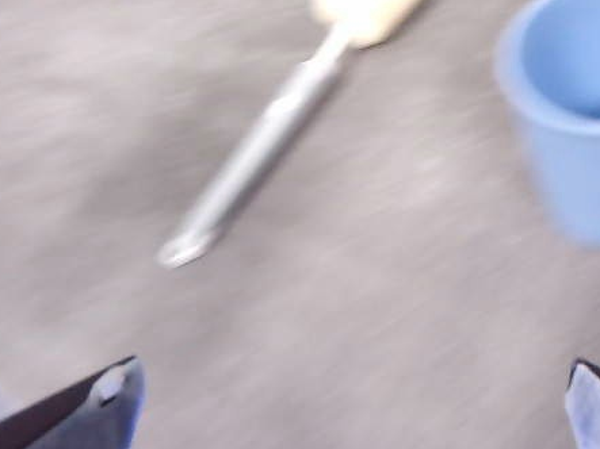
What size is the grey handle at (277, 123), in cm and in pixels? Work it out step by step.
Physical size ≈ 18.7 cm
Endpoints: (171, 267), (337, 43)
Size in the image = sqrt((337 - 171)^2 + (267 - 43)^2) = 279 px
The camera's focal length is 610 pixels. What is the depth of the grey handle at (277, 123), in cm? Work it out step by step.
Depth = focal length * physical size / size in the image = 610 * 18.7 / 279 = 40.9 cm
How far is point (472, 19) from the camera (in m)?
0.412
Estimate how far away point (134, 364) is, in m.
0.105
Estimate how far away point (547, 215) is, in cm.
32.4
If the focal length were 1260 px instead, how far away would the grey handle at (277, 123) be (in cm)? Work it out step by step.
Depth = focal length * physical size / size in the image = 1260 * 18.7 / 279 = 84.5 cm
